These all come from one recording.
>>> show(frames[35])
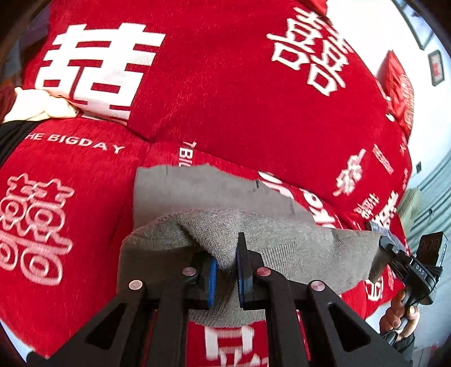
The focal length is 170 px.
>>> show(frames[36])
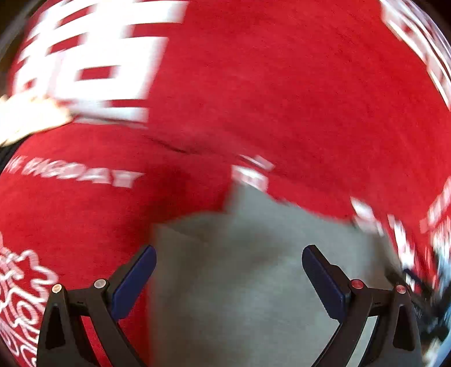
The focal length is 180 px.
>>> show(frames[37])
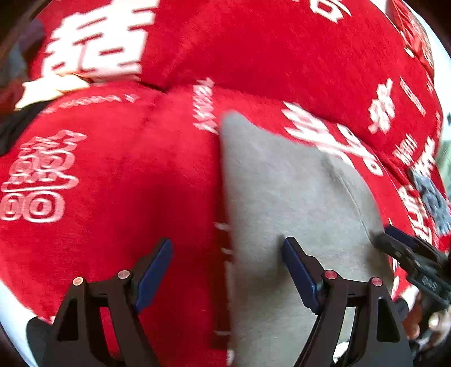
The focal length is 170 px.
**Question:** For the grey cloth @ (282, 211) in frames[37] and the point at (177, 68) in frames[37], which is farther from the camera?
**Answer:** The point at (177, 68) in frames[37] is the more distant one.

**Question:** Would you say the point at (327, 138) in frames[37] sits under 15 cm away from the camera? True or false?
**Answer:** False

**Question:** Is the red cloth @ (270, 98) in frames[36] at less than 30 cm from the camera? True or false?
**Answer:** True

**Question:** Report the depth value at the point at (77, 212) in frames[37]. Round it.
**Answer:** The depth is 15 cm.

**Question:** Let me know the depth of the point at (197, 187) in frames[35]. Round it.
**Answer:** 34 cm.

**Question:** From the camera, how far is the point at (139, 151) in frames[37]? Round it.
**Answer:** I'd estimate 23 cm.

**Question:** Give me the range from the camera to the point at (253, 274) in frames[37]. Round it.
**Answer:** 11 cm, roughly.

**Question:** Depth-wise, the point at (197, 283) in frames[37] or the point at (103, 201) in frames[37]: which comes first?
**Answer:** The point at (197, 283) in frames[37] is closer to the camera.

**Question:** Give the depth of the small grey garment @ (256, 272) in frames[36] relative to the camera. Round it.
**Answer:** It's about 14 cm away.

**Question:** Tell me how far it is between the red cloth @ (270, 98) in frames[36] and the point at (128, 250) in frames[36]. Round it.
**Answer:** I get 21 cm.

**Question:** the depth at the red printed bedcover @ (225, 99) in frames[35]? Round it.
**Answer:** The depth is 34 cm.

